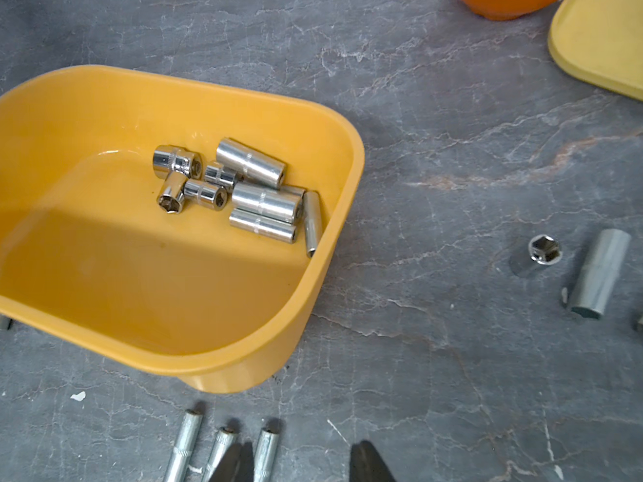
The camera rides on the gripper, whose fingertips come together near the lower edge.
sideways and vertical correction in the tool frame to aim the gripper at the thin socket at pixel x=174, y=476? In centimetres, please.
left: 7.6; down: 10.3

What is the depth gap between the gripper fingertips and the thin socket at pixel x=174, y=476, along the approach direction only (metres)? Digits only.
0.062

